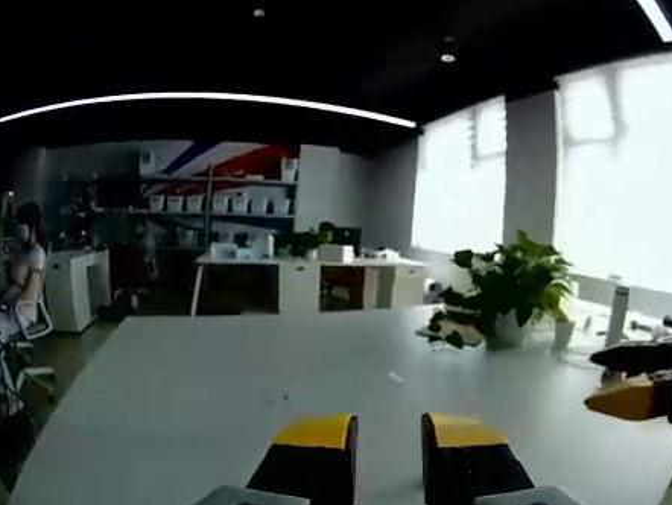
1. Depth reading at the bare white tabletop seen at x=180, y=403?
Approximately 0.49 m.
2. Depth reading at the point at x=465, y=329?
Approximately 0.91 m.
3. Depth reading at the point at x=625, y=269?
Approximately 1.61 m.
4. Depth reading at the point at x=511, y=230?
Approximately 2.66 m.
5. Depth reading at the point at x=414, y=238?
Approximately 4.28 m.
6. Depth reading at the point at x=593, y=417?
Approximately 0.40 m.
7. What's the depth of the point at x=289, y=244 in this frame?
3.27 m or so.
